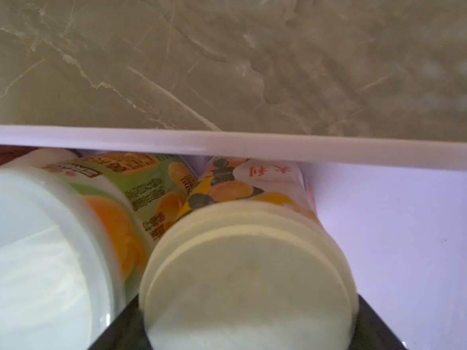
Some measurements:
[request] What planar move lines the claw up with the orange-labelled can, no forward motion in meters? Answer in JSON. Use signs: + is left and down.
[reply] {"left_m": -0.001, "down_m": -0.030}
